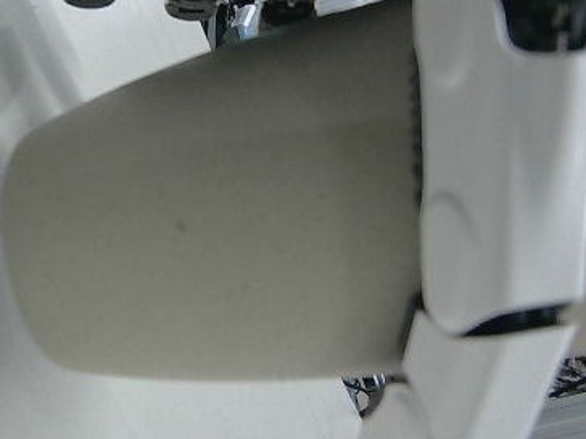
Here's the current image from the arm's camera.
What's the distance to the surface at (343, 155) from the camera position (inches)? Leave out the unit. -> 4.0
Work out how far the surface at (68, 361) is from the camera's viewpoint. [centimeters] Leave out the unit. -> 12.9
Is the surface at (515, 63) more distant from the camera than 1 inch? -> Yes.
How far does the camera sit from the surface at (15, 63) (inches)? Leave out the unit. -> 9.1
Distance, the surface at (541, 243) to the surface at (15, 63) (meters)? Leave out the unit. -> 0.197
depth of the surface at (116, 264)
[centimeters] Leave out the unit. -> 11.4
